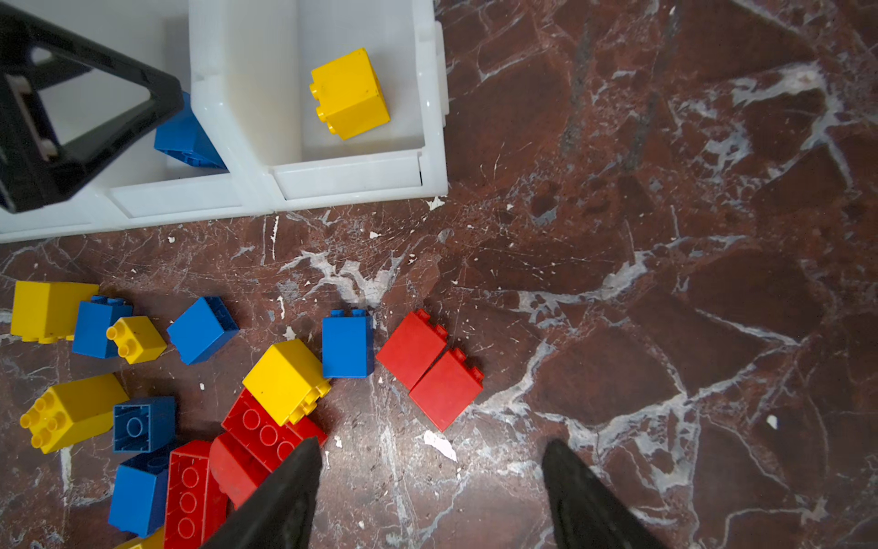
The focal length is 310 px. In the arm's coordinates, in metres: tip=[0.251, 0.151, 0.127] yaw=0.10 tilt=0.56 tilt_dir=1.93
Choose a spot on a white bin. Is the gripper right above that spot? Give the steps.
White bin: pixel (254, 44)
Spot straight below the gripper: (457, 373)
Gap right in the image ≈ -0.117 m
Gap up in the image ≈ 0.186 m
Image right, in the arm's axes = (cos(yaw), sin(yaw)) = (cos(0.10), sin(0.10)) = (0.995, 0.100)
Image up, in the arm's axes = (-sin(yaw), cos(yaw)) = (-0.100, 0.995)
Move = gap right × image right + gap up × image up = -0.117 × (0.995, 0.100) + 0.186 × (-0.100, 0.995) = (-0.135, 0.173) m
Target = tip + move = (0.251, 0.151) + (-0.135, 0.173) = (0.116, 0.324) m
Length of the move = √((-0.135)² + 0.173²) = 0.219 m
Lined up (within 0.02 m)? 0.219 ≥ 0.02, so no
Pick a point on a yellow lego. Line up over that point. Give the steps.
Yellow lego: pixel (345, 88)
Spot straight below the gripper: (457, 373)
Gap right in the image ≈ -0.069 m
Gap up in the image ≈ 0.170 m
Image right, in the arm's axes = (cos(yaw), sin(yaw)) = (cos(0.10), sin(0.10)) = (0.995, 0.100)
Image up, in the arm's axes = (-sin(yaw), cos(yaw)) = (-0.100, 0.995)
Move = gap right × image right + gap up × image up = -0.069 × (0.995, 0.100) + 0.170 × (-0.100, 0.995) = (-0.086, 0.162) m
Target = tip + move = (0.251, 0.151) + (-0.086, 0.162) = (0.165, 0.313) m
Length of the move = √((-0.086)² + 0.162²) = 0.183 m
Lined up already (within 0.02 m)? 0.183 ≥ 0.02, so no
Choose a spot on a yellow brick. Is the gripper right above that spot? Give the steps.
Yellow brick: pixel (68, 416)
Spot straight below the gripper: (457, 373)
Gap right in the image ≈ -0.269 m
Gap up in the image ≈ -0.033 m
Image right, in the arm's axes = (cos(yaw), sin(yaw)) = (cos(0.10), sin(0.10)) = (0.995, 0.100)
Image up, in the arm's axes = (-sin(yaw), cos(yaw)) = (-0.100, 0.995)
Move = gap right × image right + gap up × image up = -0.269 × (0.995, 0.100) + (-0.033) × (-0.100, 0.995) = (-0.264, -0.060) m
Target = tip + move = (0.251, 0.151) + (-0.264, -0.060) = (-0.013, 0.091) m
Length of the move = √((-0.264)² + (-0.060)²) = 0.271 m
Lined up (within 0.02 m)? 0.271 ≥ 0.02, so no
